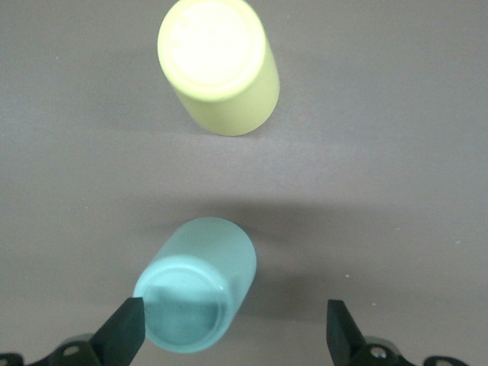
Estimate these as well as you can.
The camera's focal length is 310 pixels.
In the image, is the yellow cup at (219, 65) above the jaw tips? yes
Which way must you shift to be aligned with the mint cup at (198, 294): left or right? left
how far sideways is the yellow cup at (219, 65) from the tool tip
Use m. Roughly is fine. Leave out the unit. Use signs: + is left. 0.01
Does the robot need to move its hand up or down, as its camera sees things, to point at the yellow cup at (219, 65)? up
